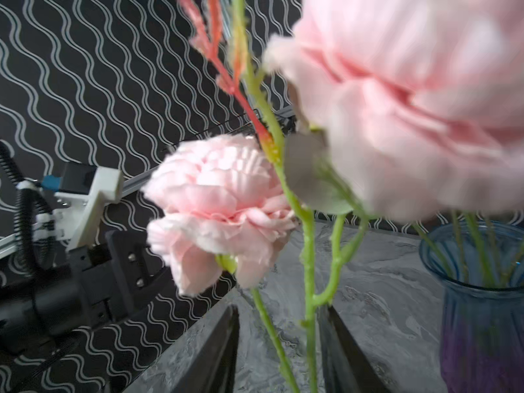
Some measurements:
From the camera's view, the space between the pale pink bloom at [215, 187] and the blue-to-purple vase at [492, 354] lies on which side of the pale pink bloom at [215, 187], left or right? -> right
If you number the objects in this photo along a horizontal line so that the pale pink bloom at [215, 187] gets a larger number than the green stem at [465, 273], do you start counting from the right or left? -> right
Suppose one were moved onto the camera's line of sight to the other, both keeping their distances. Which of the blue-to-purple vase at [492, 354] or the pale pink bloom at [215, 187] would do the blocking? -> the pale pink bloom
